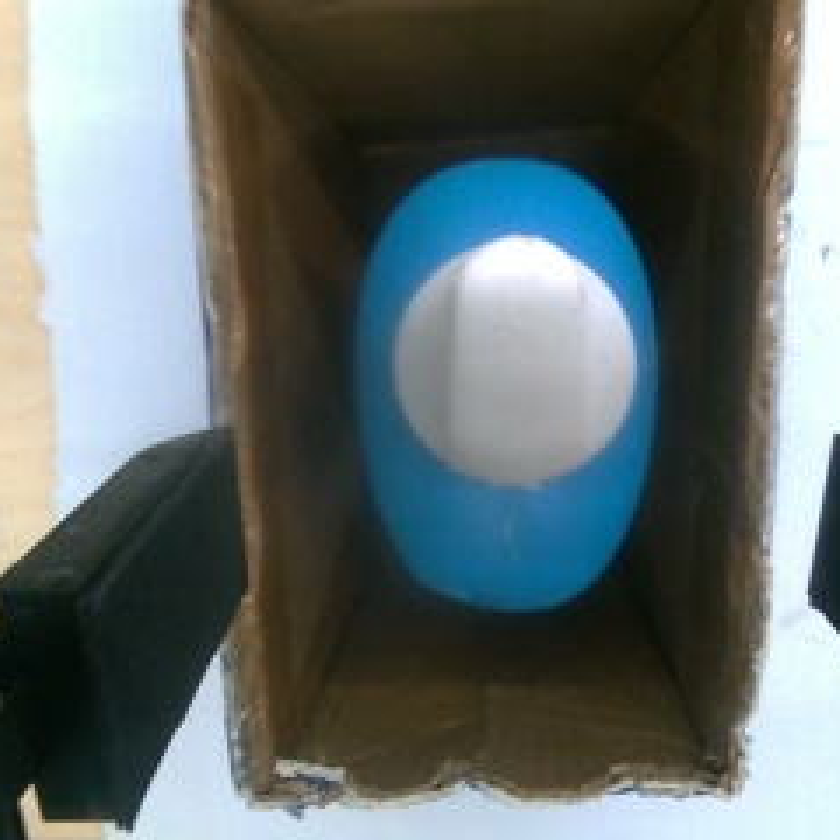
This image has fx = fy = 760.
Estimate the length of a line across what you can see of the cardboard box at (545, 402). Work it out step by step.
Physical span: about 9.5 cm
Edge pixels: (218, 402), (771, 402)
Span in pixels = 771 - 218 = 553 px
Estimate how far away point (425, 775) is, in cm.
14.2
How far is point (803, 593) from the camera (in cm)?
30.3
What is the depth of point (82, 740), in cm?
6.6
